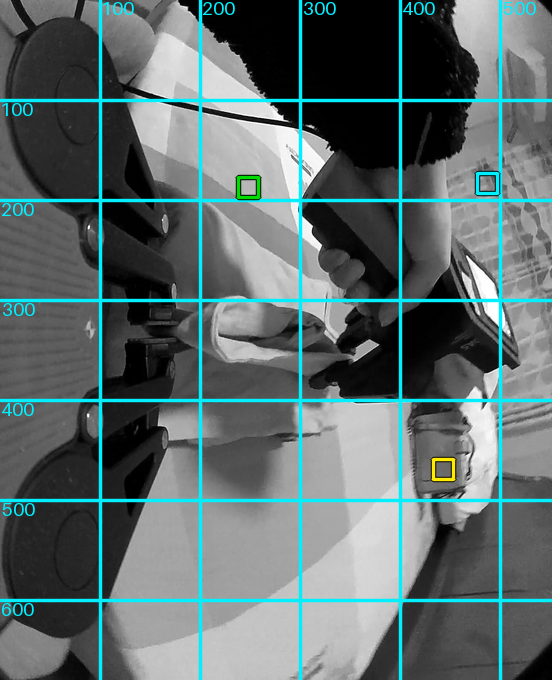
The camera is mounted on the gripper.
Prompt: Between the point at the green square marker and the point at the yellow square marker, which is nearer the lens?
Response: I'd say the point at the green square marker.

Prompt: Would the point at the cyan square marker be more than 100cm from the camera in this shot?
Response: Yes.

